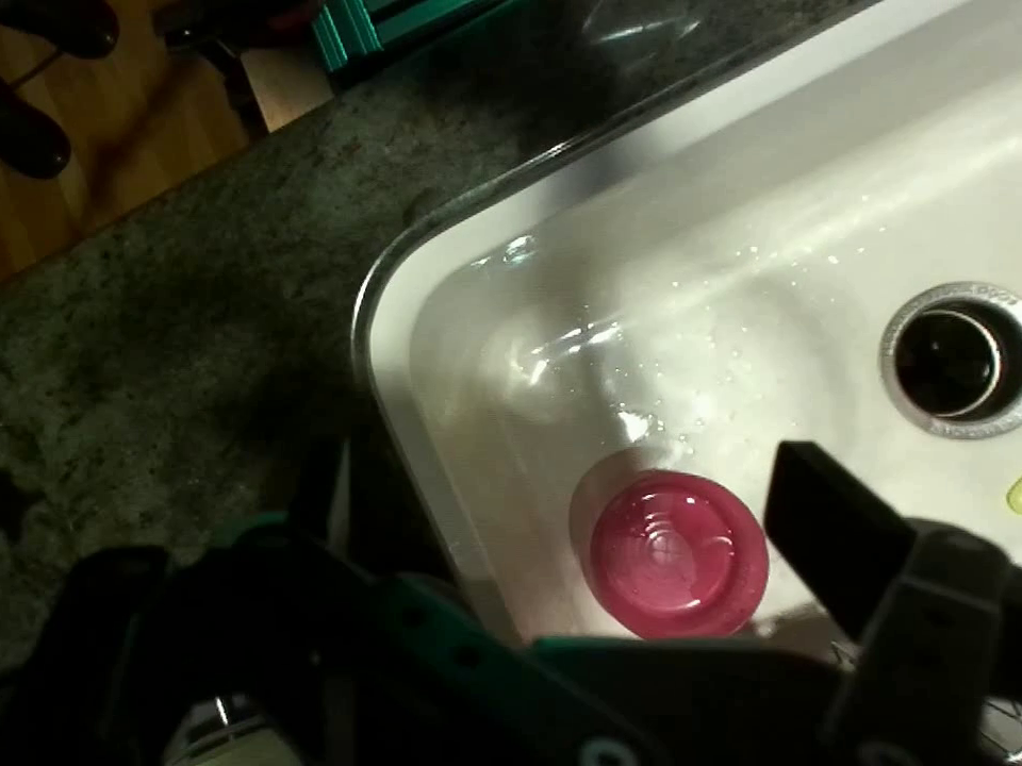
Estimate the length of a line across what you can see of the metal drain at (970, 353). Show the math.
Real size ~ 11.3 cm
Opposite edges: (970, 282), (970, 438)
Size in the image = 438 - 282 = 156 px
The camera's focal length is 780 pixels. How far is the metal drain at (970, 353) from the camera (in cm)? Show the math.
Distance = focal length * real size / size in the image = 780 * 11.3 / 156 = 56.5 cm
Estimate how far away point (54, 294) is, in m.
0.46
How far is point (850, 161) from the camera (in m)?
0.57
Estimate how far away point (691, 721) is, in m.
0.08
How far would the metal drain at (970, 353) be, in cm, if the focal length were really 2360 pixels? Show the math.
Distance = focal length * real size / size in the image = 2360 * 11.3 / 156 = 170.9 cm
